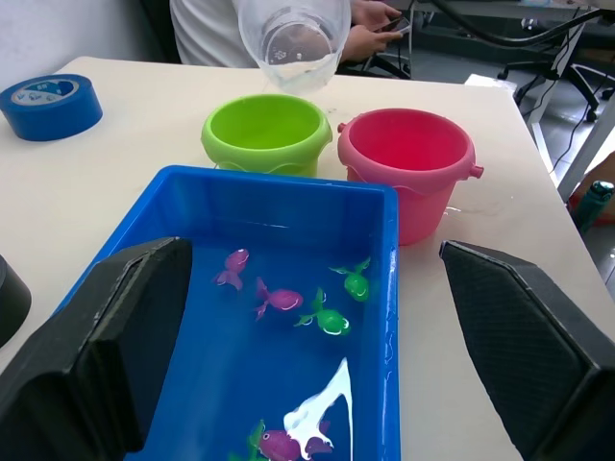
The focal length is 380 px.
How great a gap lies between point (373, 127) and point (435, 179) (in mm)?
105

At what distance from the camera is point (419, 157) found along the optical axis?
382 mm

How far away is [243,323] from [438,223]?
211 millimetres

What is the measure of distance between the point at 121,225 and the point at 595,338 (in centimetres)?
28.1

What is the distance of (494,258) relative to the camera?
7.9cm

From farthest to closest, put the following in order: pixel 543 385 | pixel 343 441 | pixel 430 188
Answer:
pixel 430 188, pixel 343 441, pixel 543 385

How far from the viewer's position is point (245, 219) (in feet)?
1.08

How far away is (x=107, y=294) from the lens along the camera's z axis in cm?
6.5

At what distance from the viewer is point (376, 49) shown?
35.73 inches

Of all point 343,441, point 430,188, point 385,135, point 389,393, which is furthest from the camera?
point 385,135

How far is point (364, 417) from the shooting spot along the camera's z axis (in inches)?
7.57

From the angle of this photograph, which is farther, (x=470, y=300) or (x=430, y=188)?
(x=430, y=188)

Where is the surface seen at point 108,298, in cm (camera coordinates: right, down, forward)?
(-3.3, 1.2, 6.4)

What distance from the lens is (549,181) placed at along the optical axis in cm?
45.1

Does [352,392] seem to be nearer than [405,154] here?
Yes

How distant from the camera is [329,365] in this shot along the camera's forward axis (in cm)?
26.3

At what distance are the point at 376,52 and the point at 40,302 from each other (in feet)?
2.87

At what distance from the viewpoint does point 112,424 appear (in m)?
0.06

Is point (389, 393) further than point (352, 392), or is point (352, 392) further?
point (352, 392)

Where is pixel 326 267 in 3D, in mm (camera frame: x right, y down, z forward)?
(18, 33, 325)

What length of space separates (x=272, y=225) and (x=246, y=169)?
0.05 metres

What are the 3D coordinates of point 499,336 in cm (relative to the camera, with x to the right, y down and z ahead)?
(3.9, 2.2, 7.6)

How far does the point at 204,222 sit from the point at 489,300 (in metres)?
0.29
